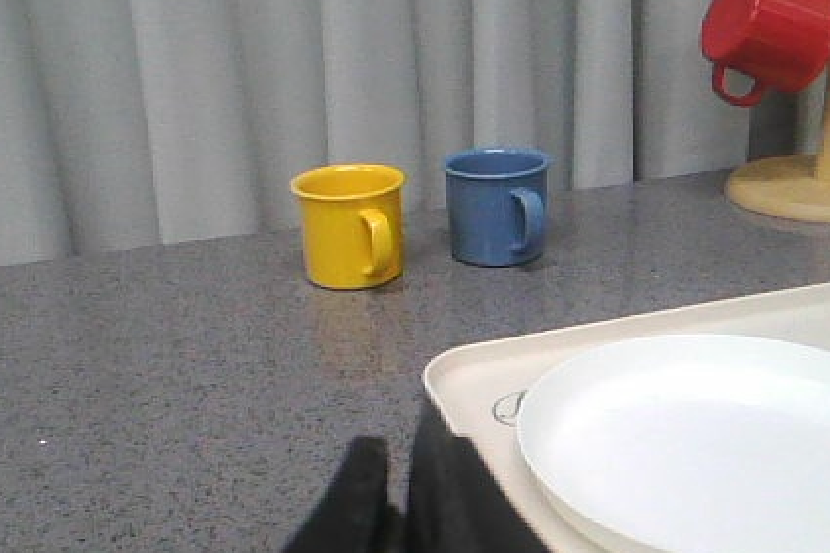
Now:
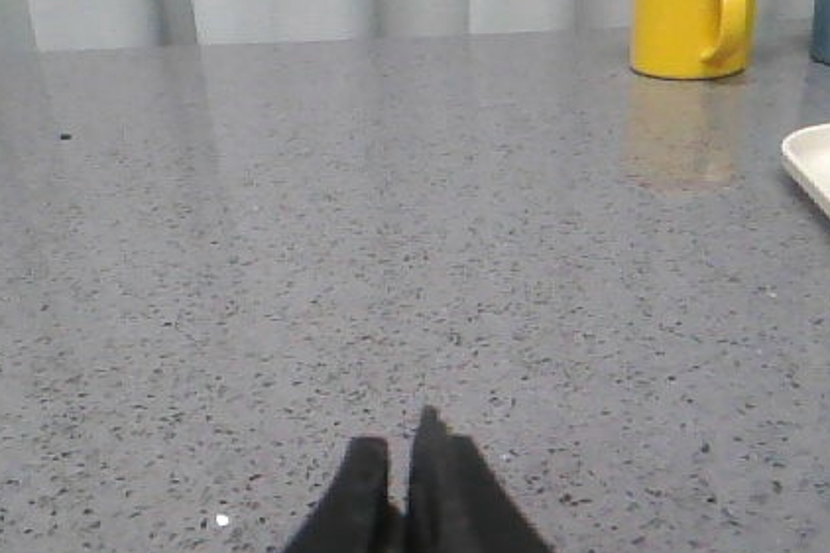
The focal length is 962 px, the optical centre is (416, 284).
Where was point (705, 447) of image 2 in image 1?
out of view
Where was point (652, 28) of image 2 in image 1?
[319, 250]
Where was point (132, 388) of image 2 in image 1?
out of view
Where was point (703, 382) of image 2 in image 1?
out of view
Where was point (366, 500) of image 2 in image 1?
on the gripper
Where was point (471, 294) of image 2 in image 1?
out of view
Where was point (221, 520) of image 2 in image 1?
out of view
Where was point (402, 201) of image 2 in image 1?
[108, 471]
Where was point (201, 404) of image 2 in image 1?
out of view
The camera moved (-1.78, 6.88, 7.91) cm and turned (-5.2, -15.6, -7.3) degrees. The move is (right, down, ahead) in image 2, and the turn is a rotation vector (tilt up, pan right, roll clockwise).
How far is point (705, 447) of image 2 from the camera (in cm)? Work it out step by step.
Match in image 1: out of view, so can't triangulate
Depth by eye ≈ 23.9 cm
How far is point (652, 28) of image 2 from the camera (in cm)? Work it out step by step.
Match in image 1: (319, 250)
Lens distortion: small
Corrected for the turn = (319, 250) rotated by (5.2, 15.6, 7.3) degrees = (594, 166)
Shift in y = 166 - 28 = 138 px
Pixels from centre = 166 - 284 = -118 px
Depth = (focal length · move down - pixels from centre · move ahead) / shift = (962 · 6.88 - (-118) · 7.91) / 138 = (6618.56 - (-933.38)) / 138 = 7551.94 / 138 = 54.7 cm
